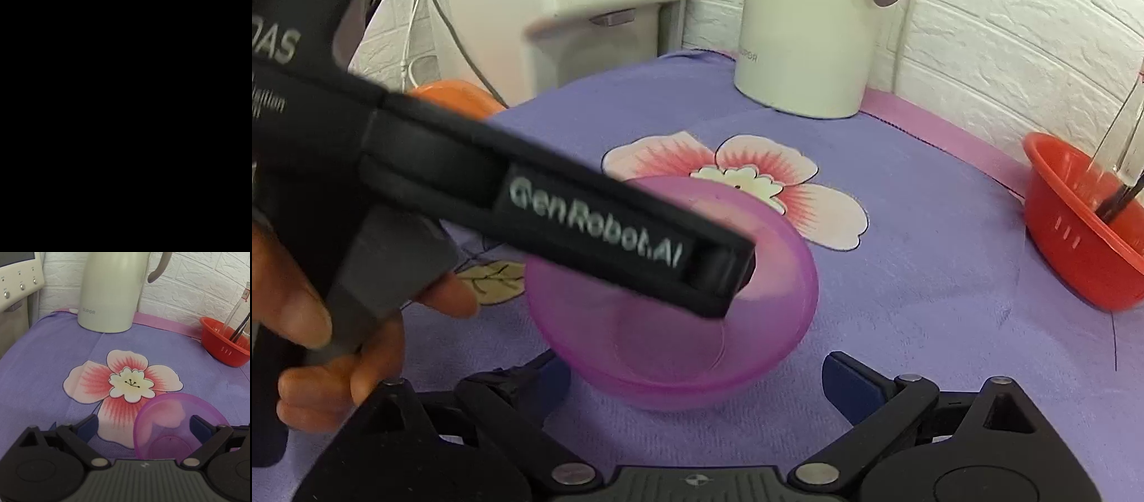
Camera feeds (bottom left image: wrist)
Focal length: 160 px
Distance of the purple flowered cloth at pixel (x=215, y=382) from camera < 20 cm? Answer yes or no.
no
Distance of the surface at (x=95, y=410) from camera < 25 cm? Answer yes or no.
yes
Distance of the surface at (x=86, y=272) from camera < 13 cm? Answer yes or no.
no
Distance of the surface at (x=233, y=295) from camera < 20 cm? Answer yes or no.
no
